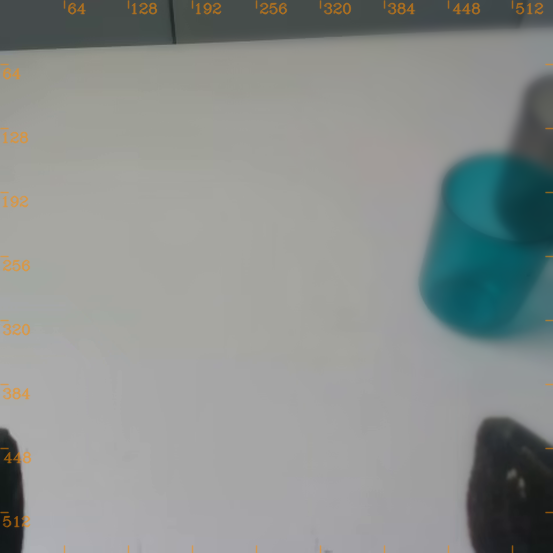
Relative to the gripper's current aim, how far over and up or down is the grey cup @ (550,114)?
right by 0.254 meters, up by 0.021 meters
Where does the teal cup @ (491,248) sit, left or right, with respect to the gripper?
right
